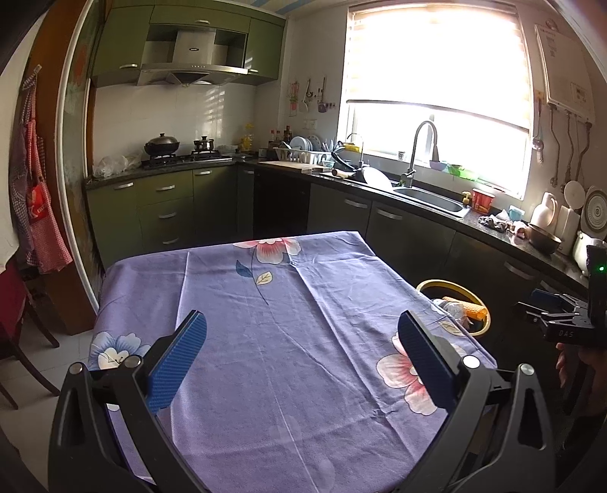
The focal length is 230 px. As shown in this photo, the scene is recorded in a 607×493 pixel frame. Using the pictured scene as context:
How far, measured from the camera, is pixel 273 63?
1740 millimetres

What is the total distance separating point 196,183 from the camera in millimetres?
1655

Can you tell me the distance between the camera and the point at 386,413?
21.9cm

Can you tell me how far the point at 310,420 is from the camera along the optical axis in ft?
0.70

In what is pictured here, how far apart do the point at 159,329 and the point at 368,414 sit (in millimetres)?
326

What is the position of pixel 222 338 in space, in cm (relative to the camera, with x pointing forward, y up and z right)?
(31.4, -13.4, -11.7)

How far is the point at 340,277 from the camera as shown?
49.7 centimetres

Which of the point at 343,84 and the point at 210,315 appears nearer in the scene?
the point at 210,315

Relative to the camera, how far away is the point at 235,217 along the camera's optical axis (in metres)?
2.01

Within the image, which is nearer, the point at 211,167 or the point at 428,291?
the point at 428,291

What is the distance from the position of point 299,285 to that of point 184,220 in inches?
61.97

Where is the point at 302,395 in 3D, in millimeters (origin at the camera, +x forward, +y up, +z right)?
(245, -180, 2)

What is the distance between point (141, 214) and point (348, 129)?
1737mm

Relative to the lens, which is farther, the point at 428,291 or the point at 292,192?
the point at 292,192

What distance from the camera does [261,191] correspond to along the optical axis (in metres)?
1.65

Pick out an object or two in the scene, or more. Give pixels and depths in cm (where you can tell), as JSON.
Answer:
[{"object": "hanging apron", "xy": [38, 212]}, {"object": "purple floral tablecloth", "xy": [285, 341], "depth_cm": 32.5}, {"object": "red chair", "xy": [15, 315]}]

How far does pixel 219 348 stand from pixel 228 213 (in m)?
1.79

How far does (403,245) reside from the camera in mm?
946
